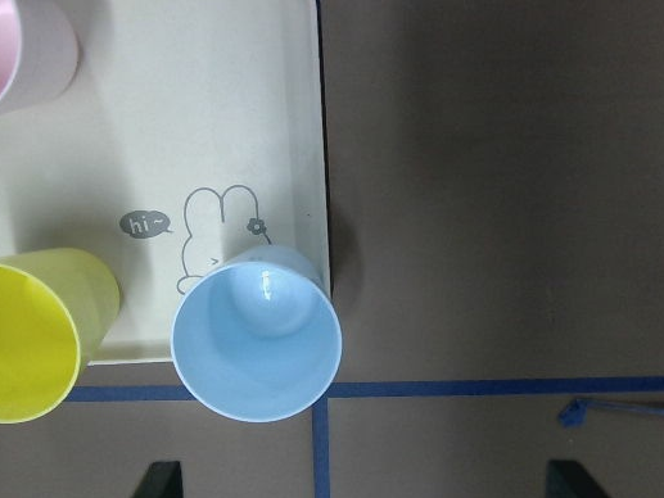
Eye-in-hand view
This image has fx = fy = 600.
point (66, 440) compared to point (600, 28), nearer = point (600, 28)
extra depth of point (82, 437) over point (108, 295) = 48 mm
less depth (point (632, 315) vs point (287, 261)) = point (287, 261)
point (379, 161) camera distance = 331 mm
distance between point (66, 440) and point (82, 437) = 11 mm
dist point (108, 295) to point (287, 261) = 103 mm
